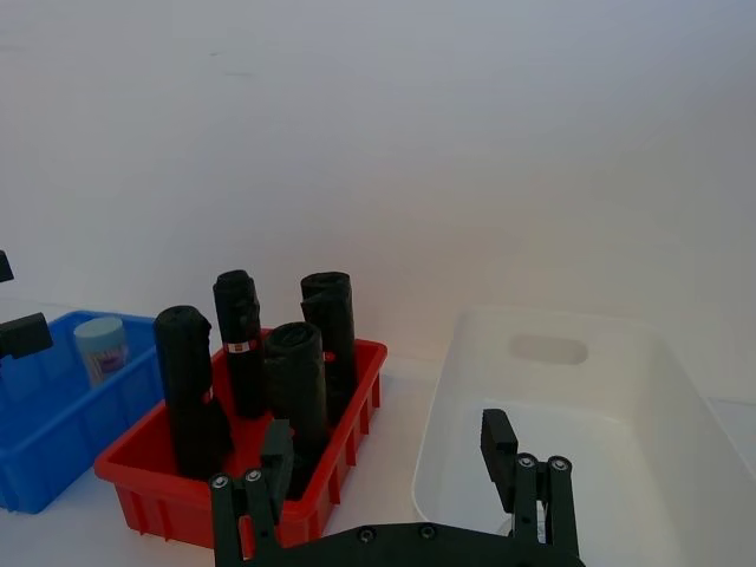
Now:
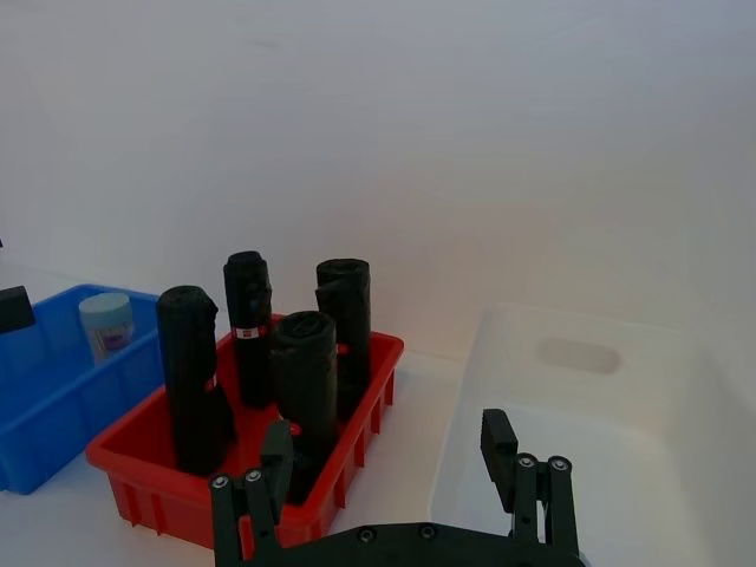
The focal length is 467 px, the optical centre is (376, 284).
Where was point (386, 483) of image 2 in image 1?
[377, 479]
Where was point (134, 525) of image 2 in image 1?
[142, 533]
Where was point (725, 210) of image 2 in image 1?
[670, 210]
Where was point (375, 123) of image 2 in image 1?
[348, 144]
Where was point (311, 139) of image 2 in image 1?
[289, 162]
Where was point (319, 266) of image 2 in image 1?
[303, 280]
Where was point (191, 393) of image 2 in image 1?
[190, 406]
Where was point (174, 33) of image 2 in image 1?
[153, 68]
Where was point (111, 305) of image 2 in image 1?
[105, 329]
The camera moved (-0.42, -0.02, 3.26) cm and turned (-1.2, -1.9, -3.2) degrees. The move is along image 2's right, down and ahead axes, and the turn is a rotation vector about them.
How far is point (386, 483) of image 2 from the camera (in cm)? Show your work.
Same point in image 1: (377, 479)
Lens distortion: small
Corrected for the turn = (377, 479) rotated by (1.2, 1.9, 3.2) degrees = (382, 468)
Disparity in y = 468 - 483 = -15 px
Pixels from centre = 468 - 284 = 184 px
Depth = (focal length * move down - pixels from centre * move ahead) / disparity = (467 * (-0.02) - 184 * 3.26) / (-15) = (-9.34 - 599.84) / (-15) = -609.18 / (-15) = 40.6 cm
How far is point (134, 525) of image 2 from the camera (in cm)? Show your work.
Same point in image 1: (142, 533)
Lens distortion: small
Corrected for the turn = (142, 533) rotated by (1.2, 1.9, 3.2) degrees = (151, 504)
Disparity in y = 504 - 525 = -21 px
Pixels from centre = 504 - 284 = 220 px
Depth = (focal length * move down - pixels from centre * move ahead) / disparity = (467 * (-0.02) - 220 * 3.26) / (-21) = (-9.34 - 717.2) / (-21) = -726.54 / (-21) = 34.6 cm
